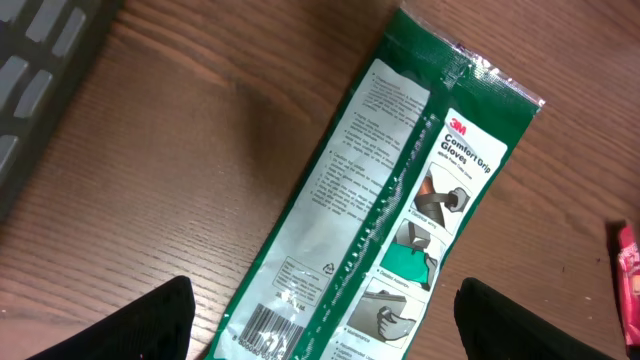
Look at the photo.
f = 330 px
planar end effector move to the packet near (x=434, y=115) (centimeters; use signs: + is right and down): [8.4, -0.9]
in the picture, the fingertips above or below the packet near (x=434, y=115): below
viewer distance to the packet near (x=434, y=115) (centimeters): 24.4
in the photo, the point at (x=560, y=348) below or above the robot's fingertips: below
